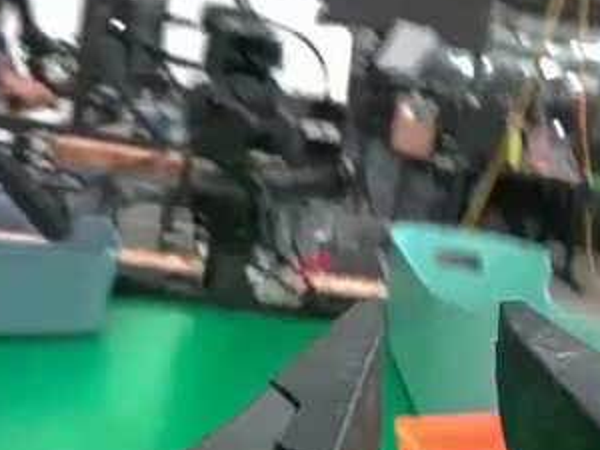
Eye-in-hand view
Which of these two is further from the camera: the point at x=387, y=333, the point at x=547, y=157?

The point at x=547, y=157, I'd say.

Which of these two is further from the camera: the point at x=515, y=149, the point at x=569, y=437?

The point at x=515, y=149, I'd say.

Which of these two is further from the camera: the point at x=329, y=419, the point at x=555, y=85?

The point at x=555, y=85, I'd say.

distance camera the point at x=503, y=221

4.21 m from the camera.

